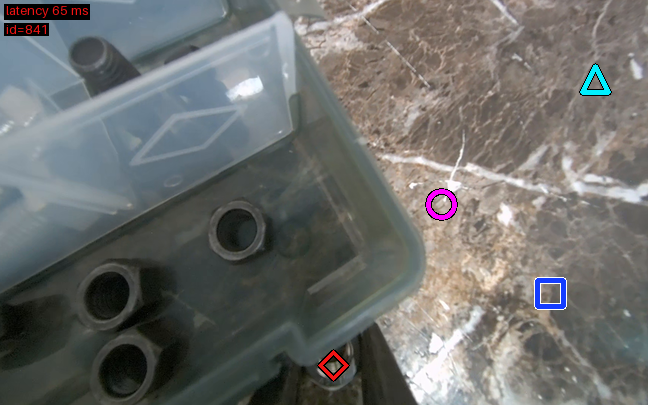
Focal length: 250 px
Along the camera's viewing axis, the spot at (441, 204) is 11 centimeters out.
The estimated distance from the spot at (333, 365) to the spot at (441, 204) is 8 centimeters.
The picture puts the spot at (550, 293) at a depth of 11 centimeters.
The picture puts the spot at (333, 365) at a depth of 9 centimeters.
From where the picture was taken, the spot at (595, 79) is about 13 centimeters away.
